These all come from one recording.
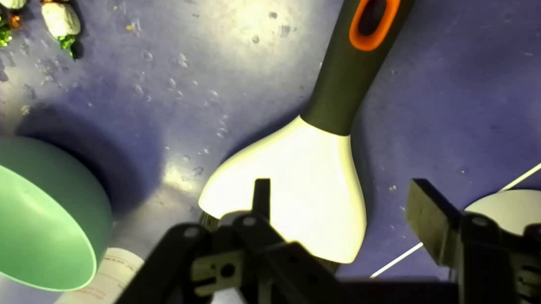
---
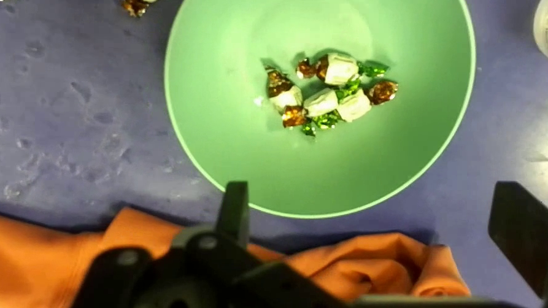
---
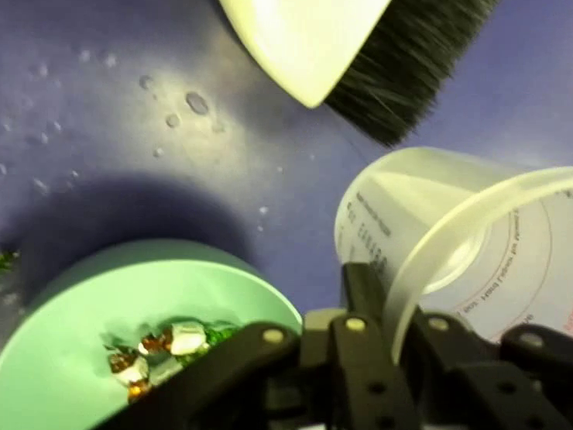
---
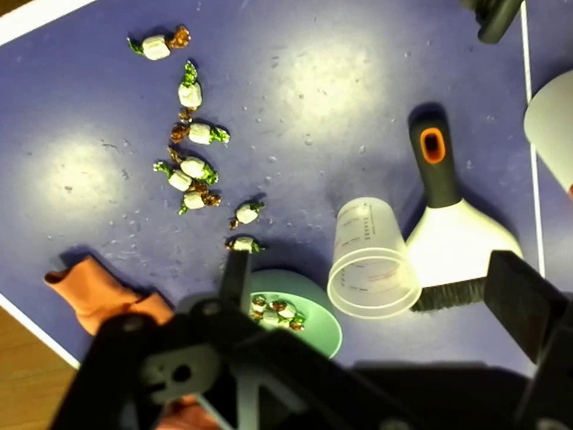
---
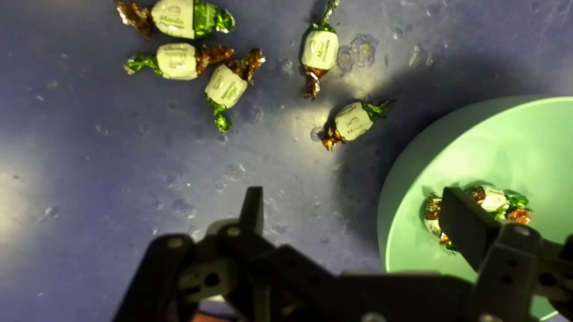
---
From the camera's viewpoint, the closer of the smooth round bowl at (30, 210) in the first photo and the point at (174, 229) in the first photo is the point at (174, 229) in the first photo.
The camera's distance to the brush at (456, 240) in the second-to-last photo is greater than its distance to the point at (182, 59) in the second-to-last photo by 2.8 inches.
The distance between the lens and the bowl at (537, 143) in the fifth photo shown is 9.6 inches.
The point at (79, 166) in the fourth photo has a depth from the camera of 20.0 inches.
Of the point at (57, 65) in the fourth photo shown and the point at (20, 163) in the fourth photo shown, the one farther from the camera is the point at (20, 163) in the fourth photo shown.
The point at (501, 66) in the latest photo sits 8.9 inches from the camera.
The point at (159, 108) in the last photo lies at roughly 8.5 inches from the camera.
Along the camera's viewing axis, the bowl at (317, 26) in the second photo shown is 11.6 inches out.
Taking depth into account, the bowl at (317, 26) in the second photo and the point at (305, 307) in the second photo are 9.4 inches apart.
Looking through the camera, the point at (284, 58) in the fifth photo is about 8.2 inches away.
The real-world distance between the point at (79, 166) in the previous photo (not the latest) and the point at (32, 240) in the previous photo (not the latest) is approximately 6.3 inches.
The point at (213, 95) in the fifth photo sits 8.0 inches from the camera.
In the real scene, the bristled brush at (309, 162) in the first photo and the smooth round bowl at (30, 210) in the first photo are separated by 12.6 inches, point to point.
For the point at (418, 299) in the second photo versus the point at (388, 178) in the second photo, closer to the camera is the point at (418, 299) in the second photo.
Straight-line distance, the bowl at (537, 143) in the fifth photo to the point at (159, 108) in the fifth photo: 10.7 inches.
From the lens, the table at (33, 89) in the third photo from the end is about 10.8 inches away.
